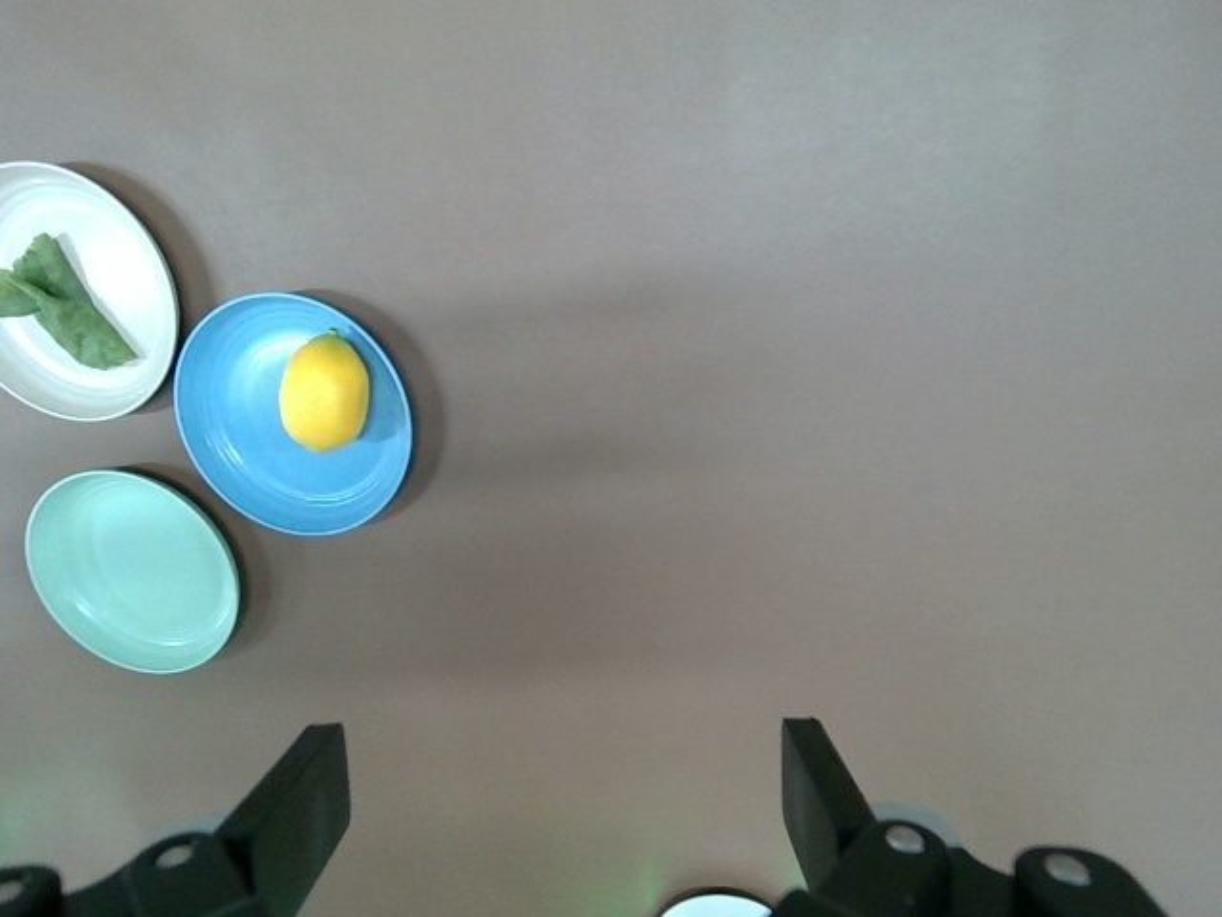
* **the lemon located at 325,392 real-world length:** 3.4 in
* **required jaw opening for the lemon located at 325,392:** 2.4 in
* **distant one of the lemon located at 325,392, the blue plate located at 243,442:** the blue plate
* **the blue plate located at 243,442 width, estimated:** 8.0 in
* **the lettuce located at 56,302 distance from viewpoint:** 22.9 in
